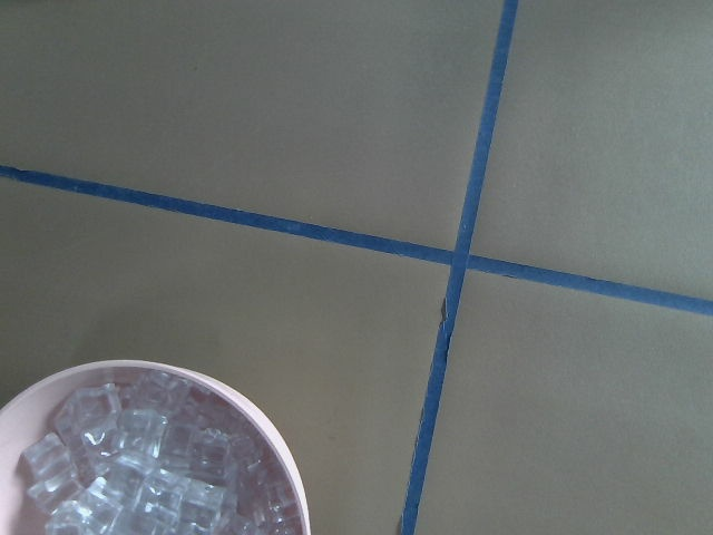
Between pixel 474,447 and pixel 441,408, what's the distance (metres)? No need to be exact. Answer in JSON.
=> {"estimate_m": 0.03}
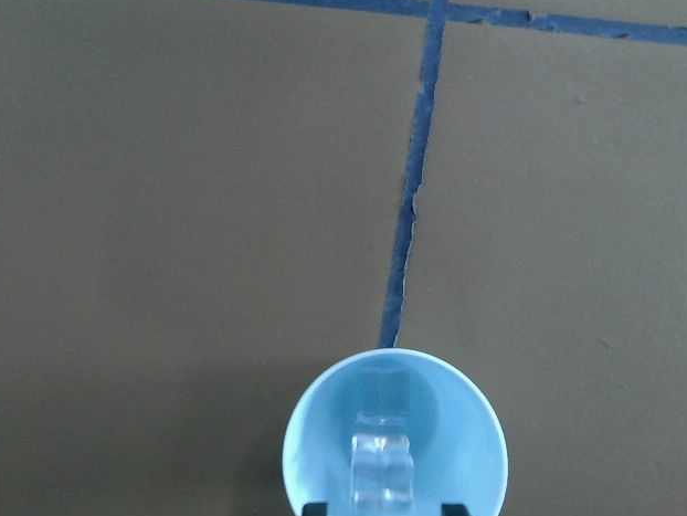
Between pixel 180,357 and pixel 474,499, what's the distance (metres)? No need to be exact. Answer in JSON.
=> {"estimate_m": 0.16}
